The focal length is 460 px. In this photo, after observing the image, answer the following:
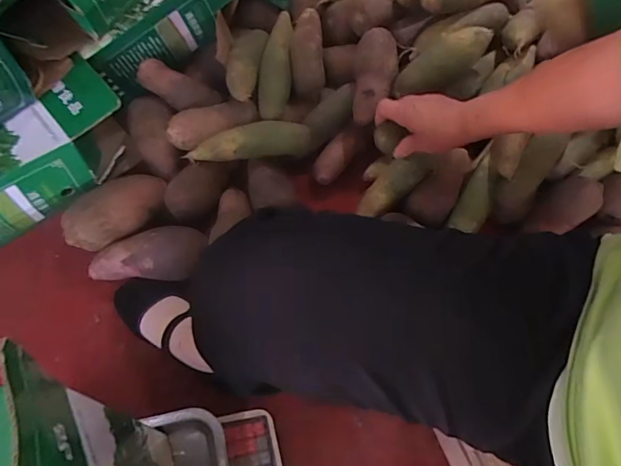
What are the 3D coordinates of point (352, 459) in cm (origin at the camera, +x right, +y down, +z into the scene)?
(5.7, 30.7, 61.8)

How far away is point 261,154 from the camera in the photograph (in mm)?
733

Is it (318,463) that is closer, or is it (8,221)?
(318,463)

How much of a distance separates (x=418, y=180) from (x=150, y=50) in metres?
0.510

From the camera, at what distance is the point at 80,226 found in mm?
664

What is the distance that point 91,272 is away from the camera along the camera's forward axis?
2.286 ft

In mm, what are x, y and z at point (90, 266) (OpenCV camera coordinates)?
(-335, 52, 695)

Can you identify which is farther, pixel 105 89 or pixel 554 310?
pixel 105 89

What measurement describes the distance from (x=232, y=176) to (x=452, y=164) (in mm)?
357

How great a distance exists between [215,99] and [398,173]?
36.0 cm

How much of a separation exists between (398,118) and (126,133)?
510mm

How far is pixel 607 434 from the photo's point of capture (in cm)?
25.8

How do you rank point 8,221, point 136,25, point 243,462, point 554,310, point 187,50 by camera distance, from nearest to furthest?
point 554,310 → point 243,462 → point 8,221 → point 136,25 → point 187,50

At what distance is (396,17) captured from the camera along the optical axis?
0.818 metres

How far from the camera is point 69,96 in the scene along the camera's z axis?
698mm

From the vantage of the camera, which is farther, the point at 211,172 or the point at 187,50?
the point at 187,50

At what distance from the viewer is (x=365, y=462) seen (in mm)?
617

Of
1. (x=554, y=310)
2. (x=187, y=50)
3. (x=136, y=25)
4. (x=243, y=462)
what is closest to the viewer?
(x=554, y=310)

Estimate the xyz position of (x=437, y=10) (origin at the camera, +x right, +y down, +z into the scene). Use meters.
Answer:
(0.213, -0.373, 0.763)

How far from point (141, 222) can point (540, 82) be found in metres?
0.566

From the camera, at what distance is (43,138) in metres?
0.670

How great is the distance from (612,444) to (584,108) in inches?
11.20

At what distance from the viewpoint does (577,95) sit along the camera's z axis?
400 millimetres
